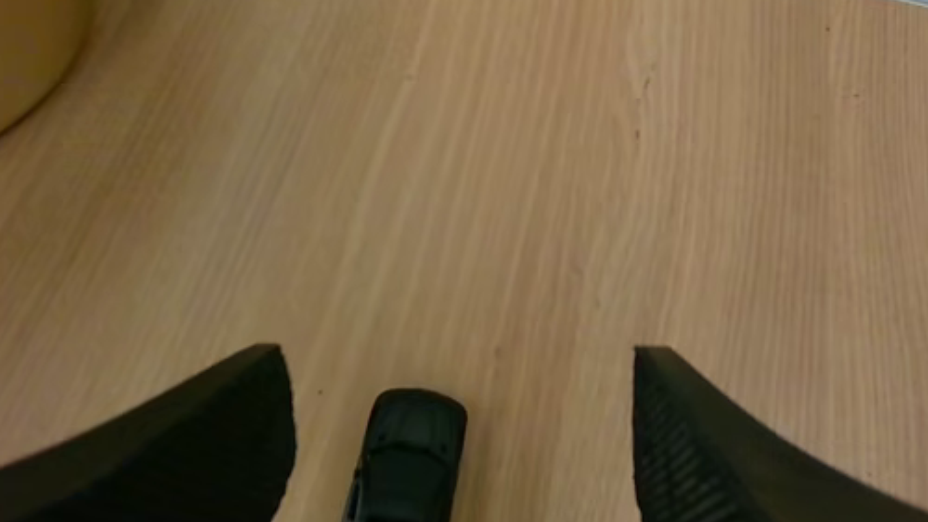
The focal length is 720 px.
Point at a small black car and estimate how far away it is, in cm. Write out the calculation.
Pixel: (394, 496)
Edges: (348, 499), (450, 518)
Size in pixels = √((450 - 348)² + (518 - 499)²) = 104 px
Physical size ≈ 2.7 cm
Distance = focal length · physical size / size in pixels = 720 · 2.7 / 104 = 18.7 cm
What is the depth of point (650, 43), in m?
0.282
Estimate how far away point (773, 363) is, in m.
0.232
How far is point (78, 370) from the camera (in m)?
0.206
